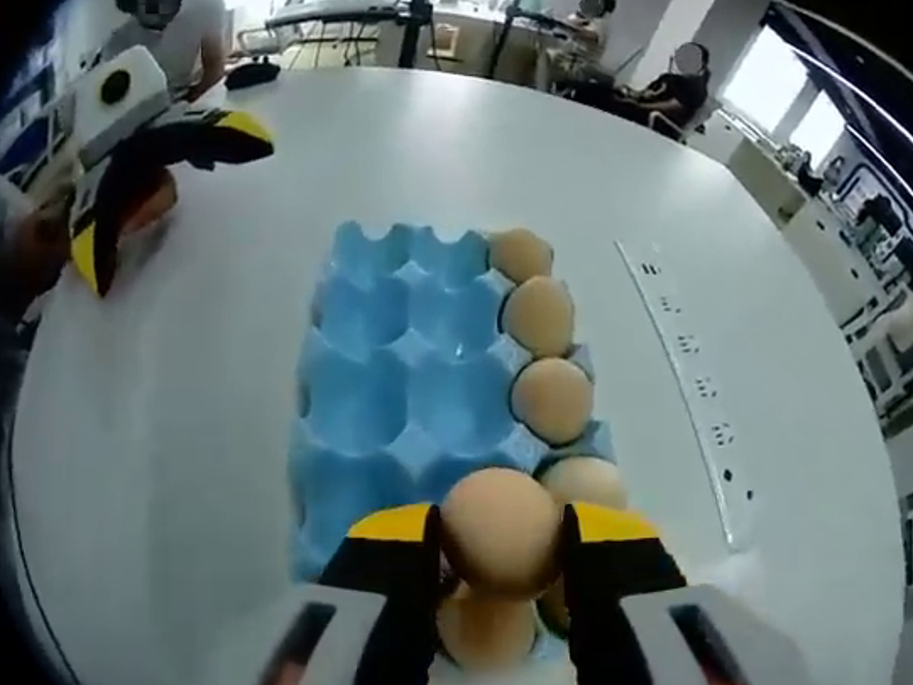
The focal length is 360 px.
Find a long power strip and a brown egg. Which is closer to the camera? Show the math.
Long power strip: pixel (690, 352), depth ≈ 27.7 cm
Brown egg: pixel (540, 312), depth ≈ 18.6 cm
Comparison: 18.6 < 27.7
Closer to the camera: brown egg
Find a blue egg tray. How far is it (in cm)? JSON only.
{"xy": [408, 366], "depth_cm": 15.9}
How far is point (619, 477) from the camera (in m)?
0.142
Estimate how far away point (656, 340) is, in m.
0.272
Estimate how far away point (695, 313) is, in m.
0.311
